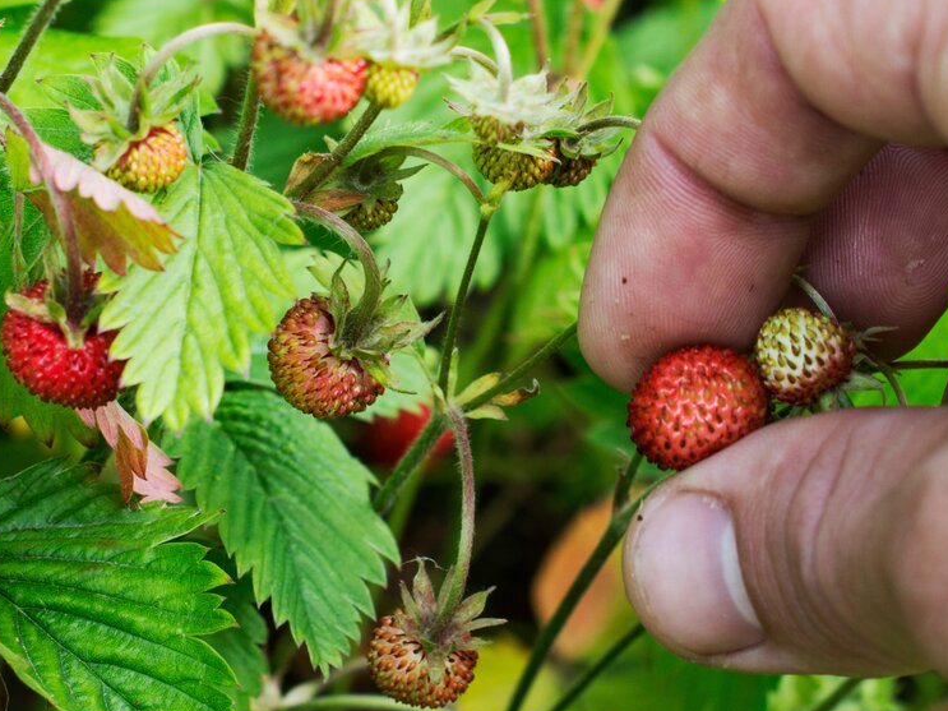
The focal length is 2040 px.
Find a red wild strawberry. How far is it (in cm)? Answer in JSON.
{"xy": [426, 646], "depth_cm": 20.2}
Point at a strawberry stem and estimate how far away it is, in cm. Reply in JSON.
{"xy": [573, 595], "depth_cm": 23.1}
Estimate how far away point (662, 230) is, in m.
0.21
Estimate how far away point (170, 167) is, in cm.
18.1
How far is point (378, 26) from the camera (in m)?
0.17
